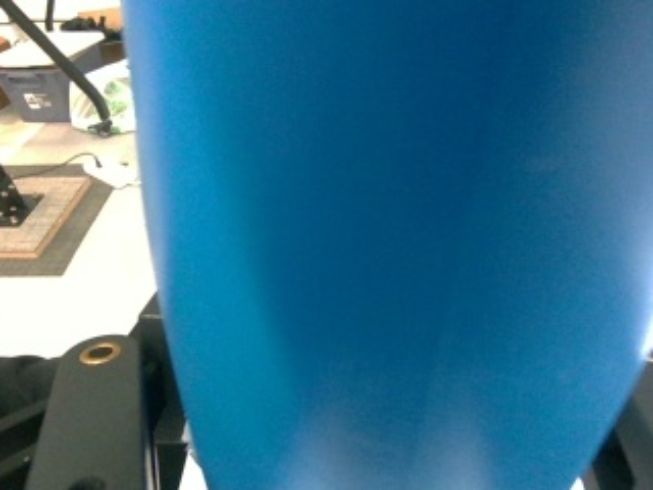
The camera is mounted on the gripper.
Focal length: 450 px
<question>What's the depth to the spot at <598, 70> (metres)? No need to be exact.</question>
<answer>0.03 metres</answer>
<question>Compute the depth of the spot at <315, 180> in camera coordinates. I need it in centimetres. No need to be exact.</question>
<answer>4 centimetres</answer>
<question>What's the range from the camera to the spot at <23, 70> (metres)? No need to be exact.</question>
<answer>1.95 metres</answer>
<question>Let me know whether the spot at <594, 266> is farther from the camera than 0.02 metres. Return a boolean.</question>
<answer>true</answer>
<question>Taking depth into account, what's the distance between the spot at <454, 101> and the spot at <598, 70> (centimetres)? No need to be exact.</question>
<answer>1 centimetre</answer>
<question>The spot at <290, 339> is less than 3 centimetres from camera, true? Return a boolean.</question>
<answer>false</answer>
